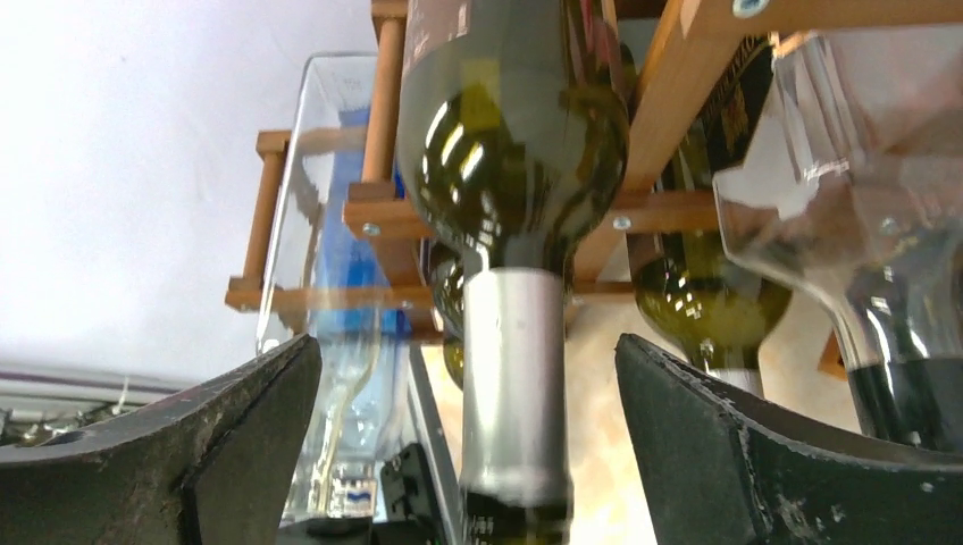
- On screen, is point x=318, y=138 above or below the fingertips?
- above
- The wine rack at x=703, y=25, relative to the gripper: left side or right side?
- right
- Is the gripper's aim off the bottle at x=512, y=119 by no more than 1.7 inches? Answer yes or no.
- no
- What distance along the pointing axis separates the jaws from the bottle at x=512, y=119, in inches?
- about 1.4 inches
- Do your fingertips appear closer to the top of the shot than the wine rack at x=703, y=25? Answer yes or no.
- no
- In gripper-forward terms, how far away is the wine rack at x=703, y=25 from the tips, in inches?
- about 1.4 inches
